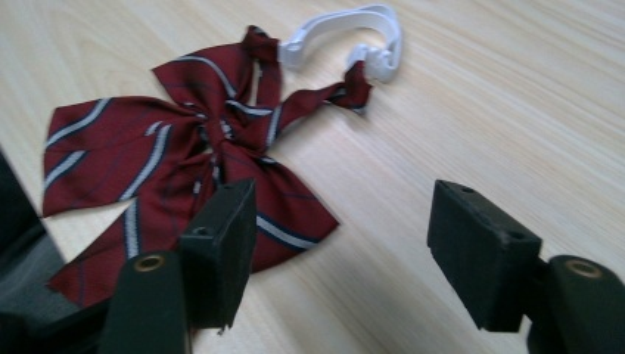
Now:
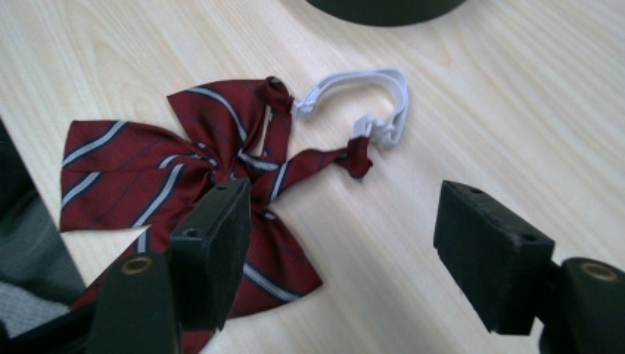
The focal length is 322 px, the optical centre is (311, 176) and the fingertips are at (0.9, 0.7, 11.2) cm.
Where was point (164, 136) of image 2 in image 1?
[150, 105]
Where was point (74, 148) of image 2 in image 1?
[56, 129]
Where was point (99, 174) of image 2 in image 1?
[84, 153]
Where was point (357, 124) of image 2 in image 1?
[349, 56]
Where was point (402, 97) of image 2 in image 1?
[392, 28]
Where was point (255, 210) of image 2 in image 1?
[252, 155]
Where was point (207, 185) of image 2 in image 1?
[198, 141]
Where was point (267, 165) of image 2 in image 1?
[259, 111]
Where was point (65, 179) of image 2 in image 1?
[47, 160]
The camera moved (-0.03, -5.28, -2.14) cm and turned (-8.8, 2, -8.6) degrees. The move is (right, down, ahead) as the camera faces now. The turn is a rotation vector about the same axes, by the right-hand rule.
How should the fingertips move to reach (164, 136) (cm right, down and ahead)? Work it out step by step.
Same point in image 1: (150, 105)
Lens distortion: small
Without the rotation = (150, 105) rotated by (8.8, -2, 8.6) degrees = (144, 23)
Shift in y = 23 - 136 = -113 px
Pixels from centre = 23 - 176 = -153 px
Depth = (focal length * move down - pixels from centre * move ahead) / shift = (322 * (-5.28) - (-153) * (-2.14)) / (-113) = (-1700.16 - 327.42) / (-113) = -2027.58 / (-113) = 17.9 cm
Right of the camera = (x - centre x) * depth / focal length = (164 - 311) * 17.9 / 322 = -8.2 cm
Down from the camera = (y - centre y) * depth / focal length = (136 - 176) * 17.9 / 322 = -2.2 cm
Offset = (right, down, depth) - fingertips = (-8.2, -2.2, 17.9) - (0.9, 0.7, 11.2) = (-9.1, -2.9, 6.7) cm
Is that point where the fingertips would close? no
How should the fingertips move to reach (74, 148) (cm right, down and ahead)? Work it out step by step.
Same point in image 1: (56, 129)
Lens distortion: small
Without the rotation = (56, 129) rotated by (8.8, -2, 8.6) degrees = (39, 33)
Shift in y = 33 - 148 = -115 px
Pixels from centre = 33 - 176 = -143 px
Depth = (focal length * move down - pixels from centre * move ahead) / shift = (322 * (-5.28) - (-143) * (-2.14)) / (-115) = (-1700.16 - 306.02) / (-115) = -2006.18 / (-115) = 17.4 cm
Right of the camera ≈ -13.0 cm
Down from the camera ≈ -1.6 cm
Offset = (right, down, depth) - fingertips = (-13.0, -1.6, 17.4) - (0.9, 0.7, 11.2) = (-13.9, -2.3, 6.2) cm
Is that point where the fingertips would close? no
